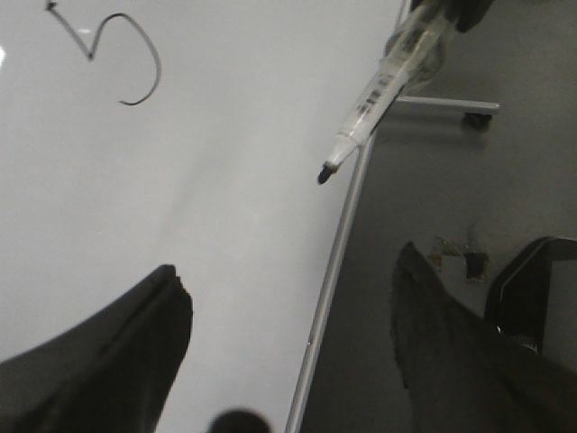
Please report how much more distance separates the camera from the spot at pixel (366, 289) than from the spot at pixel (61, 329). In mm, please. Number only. 824
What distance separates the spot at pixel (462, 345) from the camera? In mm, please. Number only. 80
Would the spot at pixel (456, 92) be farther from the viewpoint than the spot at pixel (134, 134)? yep
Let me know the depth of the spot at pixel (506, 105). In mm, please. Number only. 1186
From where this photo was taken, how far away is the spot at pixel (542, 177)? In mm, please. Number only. 1099
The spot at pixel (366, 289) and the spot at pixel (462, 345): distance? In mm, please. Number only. 1087
